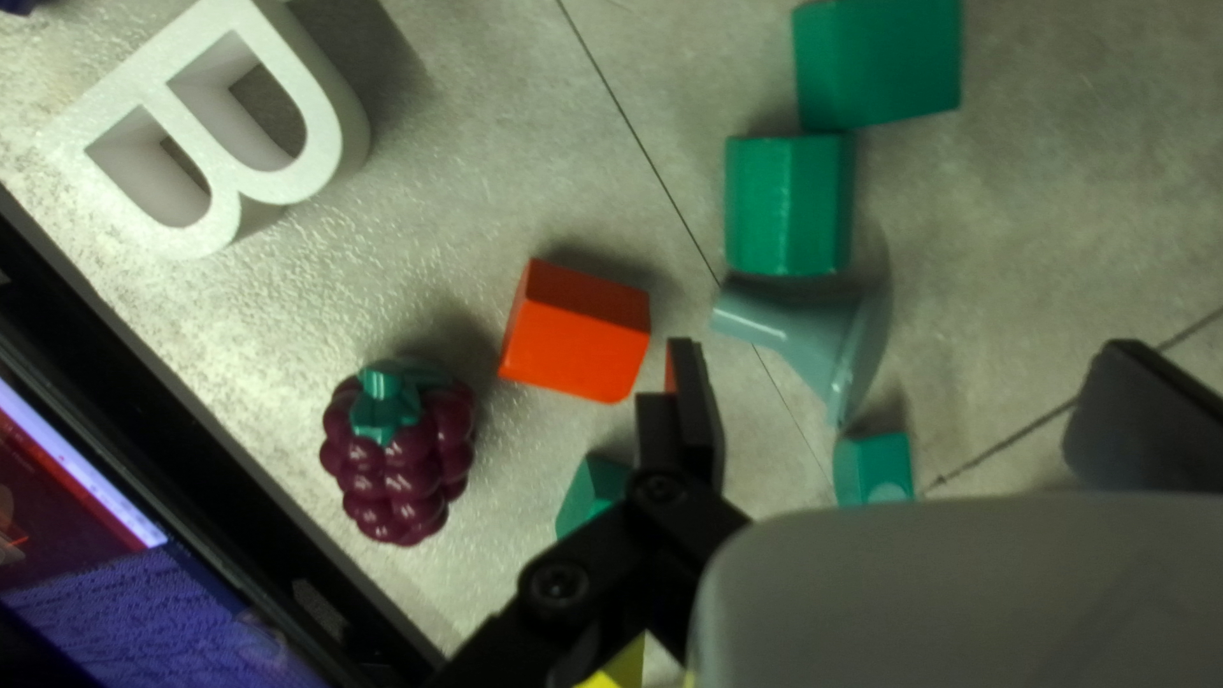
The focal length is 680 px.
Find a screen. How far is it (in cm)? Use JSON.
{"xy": [127, 598], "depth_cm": 26.4}
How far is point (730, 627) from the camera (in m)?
0.070
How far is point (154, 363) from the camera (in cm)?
22.4
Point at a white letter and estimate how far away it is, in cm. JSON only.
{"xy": [210, 121], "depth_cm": 17.4}
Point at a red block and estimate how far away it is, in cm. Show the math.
Location: (575, 334)
Edges: (509, 316), (645, 353)
Size in the image = sqrt((645 - 509)^2 + (353 - 316)^2) = 141 px
Physical size ≈ 4.3 cm
Depth = focal length * physical size / size in the image = 680 * 4.3 / 141 = 20.7 cm
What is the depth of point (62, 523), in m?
0.245
